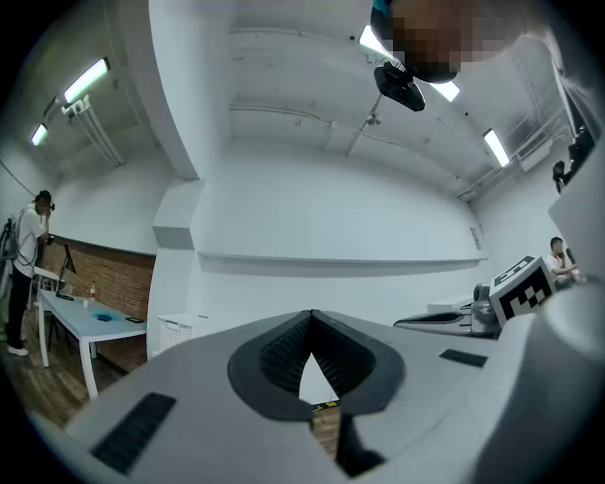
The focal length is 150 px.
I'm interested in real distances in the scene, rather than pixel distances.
### Between the spot at <216, 287> and the spot at <328, 299>, what's the distance? Reply in plain English.
The vector from the spot at <216, 287> to the spot at <328, 299> has a length of 1.03 m.

### How far into the scene is the spot at <216, 287>, counting from the camera? Reply in plain English.
The spot at <216, 287> lies at roughly 1.17 m from the camera.

### hey which is further back, the spot at <394, 363> or the spot at <391, 285>
Reply in plain English.
When the spot at <394, 363> and the spot at <391, 285> are compared by camera distance, the farther is the spot at <391, 285>.

